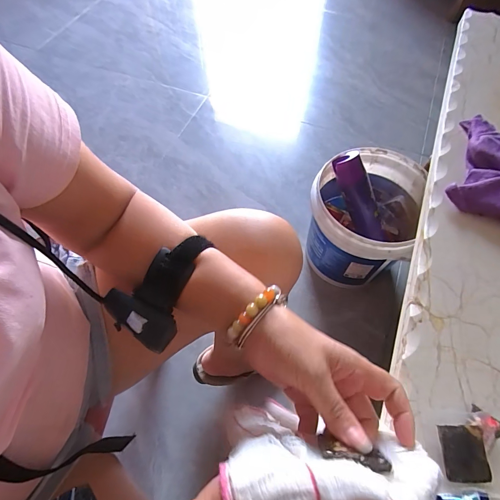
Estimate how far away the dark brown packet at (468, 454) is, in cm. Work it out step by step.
Endpoints: (463, 425), (463, 483)
Physical size ≈ 4.9 cm
Size in the image = 483 − 425 = 58 px
Focal length ≈ 320 px
Depth = focal length × physical size / size in the image = 320 × 4.9 / 58 = 27.0 cm
